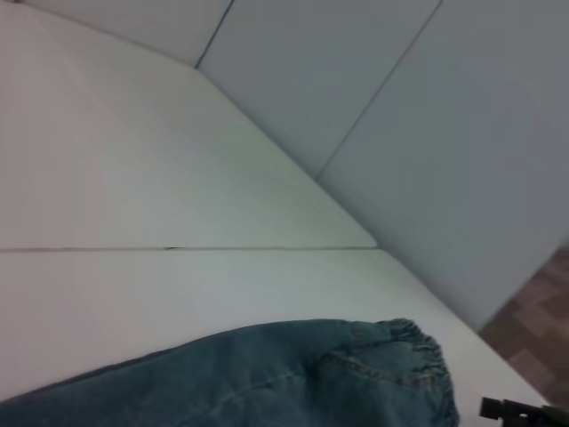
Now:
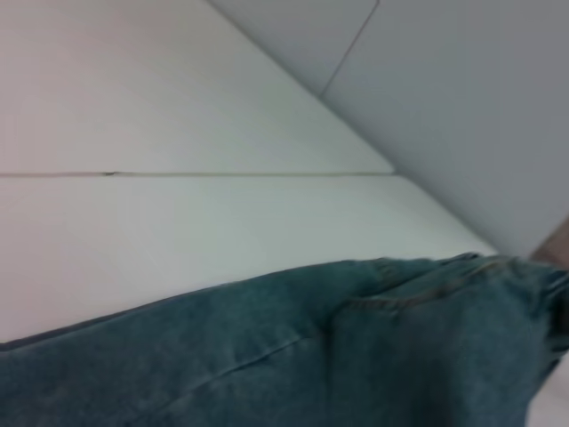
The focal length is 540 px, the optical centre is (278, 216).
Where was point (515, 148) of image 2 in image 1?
[474, 233]
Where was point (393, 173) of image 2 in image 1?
[375, 247]
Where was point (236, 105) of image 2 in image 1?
[248, 187]
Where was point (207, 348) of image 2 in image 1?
[233, 376]
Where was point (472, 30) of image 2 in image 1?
[441, 136]
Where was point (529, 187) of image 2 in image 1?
[485, 266]
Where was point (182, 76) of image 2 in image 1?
[207, 163]
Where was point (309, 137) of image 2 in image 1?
[306, 215]
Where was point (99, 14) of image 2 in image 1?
[142, 110]
